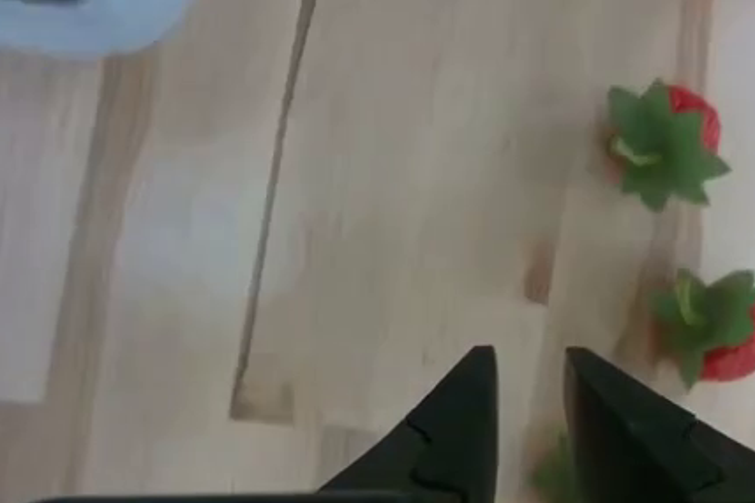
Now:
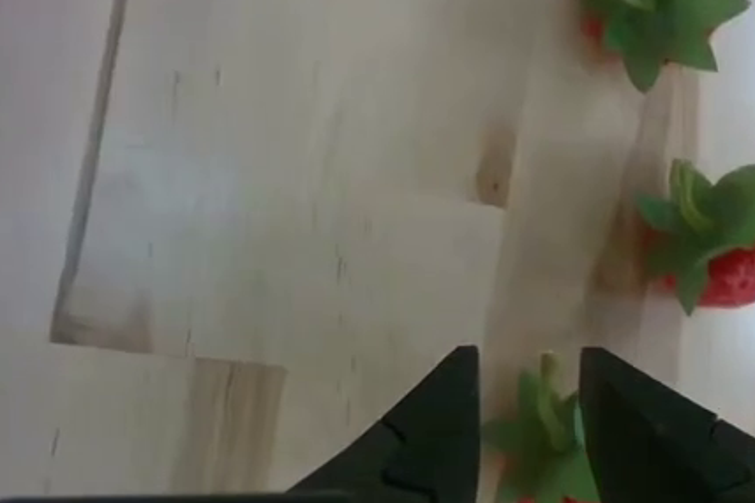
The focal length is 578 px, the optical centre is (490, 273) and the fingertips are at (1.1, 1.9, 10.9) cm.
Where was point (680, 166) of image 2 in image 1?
[682, 274]
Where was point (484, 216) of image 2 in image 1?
[530, 311]
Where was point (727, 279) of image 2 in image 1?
[719, 364]
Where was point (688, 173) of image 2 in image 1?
[687, 281]
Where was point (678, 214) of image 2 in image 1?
[679, 312]
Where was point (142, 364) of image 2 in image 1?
[288, 432]
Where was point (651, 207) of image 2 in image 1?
[660, 300]
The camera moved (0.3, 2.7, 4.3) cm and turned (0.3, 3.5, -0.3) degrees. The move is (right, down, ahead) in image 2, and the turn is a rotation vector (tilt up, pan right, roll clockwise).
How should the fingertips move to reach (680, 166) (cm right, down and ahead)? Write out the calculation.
Match in image 1: (682, 274)
Lens distortion: small
Without the rotation = (682, 274) rotated by (-0.3, -3.5, 0.3) degrees = (644, 278)
Parallax in y = 278 - 166 = 112 px
Pixels from centre = 278 - 273 = 5 px
Depth = (focal length * move down - pixels from centre * move ahead) / parallax = (578 * 2.7 - 5 * 4.3) / 112 = (1560.6 - 21.5) / 112 = 1539.1 / 112 = 13.7 cm
Right of the camera = (x - centre x) * depth / focal length = (680 - 490) * 13.7 / 578 = 4.5 cm
Down from the camera = (y - centre y) * depth / focal length = (166 - 273) * 13.7 / 578 = -2.5 cm
Offset = (right, down, depth) - fingertips = (4.5, -2.5, 13.7) - (1.1, 1.9, 10.9) = (3.4, -4.4, 2.8) cm
If I closed now, would that point be between the fingertips? no
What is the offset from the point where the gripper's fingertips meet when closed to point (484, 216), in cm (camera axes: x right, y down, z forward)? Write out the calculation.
Match in image 1: (530, 311)
Lens distortion: small
Without the rotation = (530, 311) rotated by (-0.3, -3.5, 0.3) degrees = (494, 314)
Parallax in y = 314 - 216 = 98 px
Pixels from centre = 314 - 273 = 41 px
Depth = (focal length * move down - pixels from centre * move ahead) / parallax = (578 * 2.7 - 41 * 4.3) / 98 = (1560.6 - 176.3) / 98 = 1384.3 / 98 = 14.1 cm
Right of the camera = (x - centre x) * depth / focal length = (484 - 490) * 14.1 / 578 = -0.1 cm
Down from the camera = (y - centre y) * depth / focal length = (216 - 273) * 14.1 / 578 = -1.4 cm
Offset = (right, down, depth) - fingertips = (-0.1, -1.4, 14.1) - (1.1, 1.9, 10.9) = (-1.2, -3.3, 3.2) cm
If I closed now, would that point be between the fingertips? no
